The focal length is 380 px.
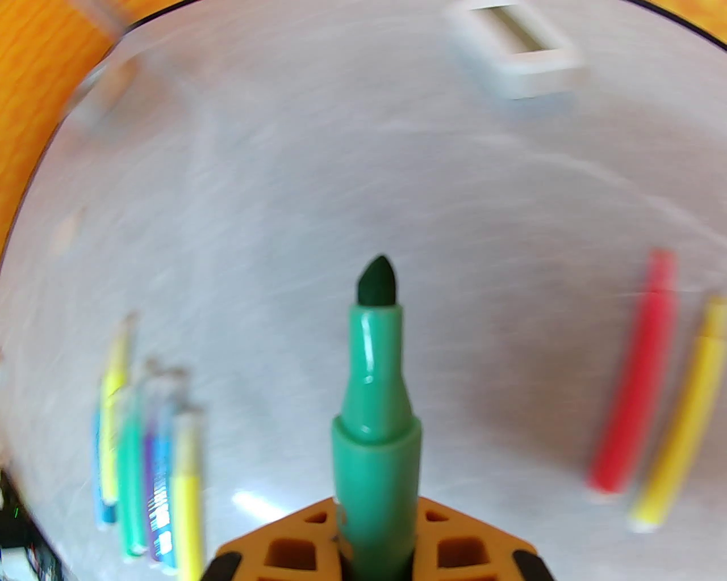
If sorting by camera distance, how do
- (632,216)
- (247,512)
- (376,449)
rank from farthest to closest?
(247,512), (632,216), (376,449)

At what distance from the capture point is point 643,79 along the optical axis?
162mm

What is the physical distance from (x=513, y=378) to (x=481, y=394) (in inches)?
0.62

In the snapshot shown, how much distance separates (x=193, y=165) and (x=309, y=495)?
22.8cm

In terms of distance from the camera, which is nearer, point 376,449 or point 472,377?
point 376,449

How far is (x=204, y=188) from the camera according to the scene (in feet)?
0.75

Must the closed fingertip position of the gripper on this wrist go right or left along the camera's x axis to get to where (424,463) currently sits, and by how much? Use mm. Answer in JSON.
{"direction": "right", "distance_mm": 24}

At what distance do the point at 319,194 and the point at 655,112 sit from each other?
0.22 meters

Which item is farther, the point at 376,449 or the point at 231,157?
the point at 231,157

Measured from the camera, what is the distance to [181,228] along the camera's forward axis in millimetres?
227

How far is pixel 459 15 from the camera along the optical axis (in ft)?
0.59

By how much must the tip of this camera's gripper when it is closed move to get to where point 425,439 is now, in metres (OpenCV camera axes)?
(0.024, 0.008, 0.073)

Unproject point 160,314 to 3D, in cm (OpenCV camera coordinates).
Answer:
(-13.2, 0.1, 21.8)

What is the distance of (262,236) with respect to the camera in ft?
0.68

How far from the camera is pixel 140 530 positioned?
17.9 cm

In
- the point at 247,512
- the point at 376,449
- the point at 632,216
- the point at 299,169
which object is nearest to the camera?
the point at 376,449

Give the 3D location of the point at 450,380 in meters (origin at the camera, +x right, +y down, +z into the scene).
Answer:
(0.037, 0.031, 0.165)

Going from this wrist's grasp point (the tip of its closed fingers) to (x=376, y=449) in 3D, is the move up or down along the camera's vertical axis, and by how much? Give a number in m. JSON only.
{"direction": "up", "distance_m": 0.030}

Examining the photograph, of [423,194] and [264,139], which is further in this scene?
[264,139]

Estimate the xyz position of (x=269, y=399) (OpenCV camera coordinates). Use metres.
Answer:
(-0.049, 0.044, 0.186)

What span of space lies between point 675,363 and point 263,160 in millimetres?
259

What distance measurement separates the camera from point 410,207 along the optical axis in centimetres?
18.6

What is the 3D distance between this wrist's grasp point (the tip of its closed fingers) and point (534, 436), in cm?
9.4

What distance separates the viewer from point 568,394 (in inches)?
5.87

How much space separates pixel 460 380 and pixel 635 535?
0.13 meters

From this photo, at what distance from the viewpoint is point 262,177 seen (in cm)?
21.6

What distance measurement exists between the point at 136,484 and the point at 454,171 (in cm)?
26.2
